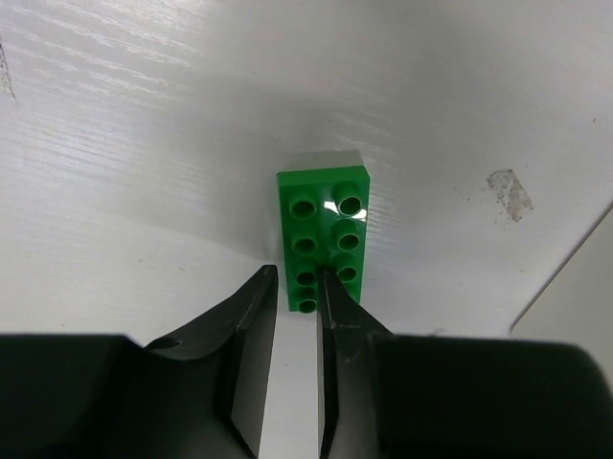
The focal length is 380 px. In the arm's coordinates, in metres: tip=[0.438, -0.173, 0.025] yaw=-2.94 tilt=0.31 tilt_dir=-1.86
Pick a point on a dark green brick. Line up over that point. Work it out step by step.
Dark green brick: pixel (326, 230)
Going straight down, the gripper lands at: (291, 274)
Gap right in the picture ≈ 0.013 m
Gap up in the picture ≈ 0.021 m
Picture right, in the arm's axes = (cos(yaw), sin(yaw)) = (cos(-2.94), sin(-2.94)) = (-0.980, -0.200)
Picture up, in the arm's axes = (-sin(yaw), cos(yaw)) = (0.200, -0.980)
Move = gap right * picture right + gap up * picture up = 0.013 * (-0.980, -0.200) + 0.021 * (0.200, -0.980) = (-0.009, -0.023) m
New position = tip + move = (0.438, -0.173) + (-0.009, -0.023) = (0.429, -0.196) m
Distance to move = sqrt((-0.009)^2 + (-0.023)^2) = 0.025 m
Lined up before moving (within 0.02 m)? 0.025 >= 0.02, so no
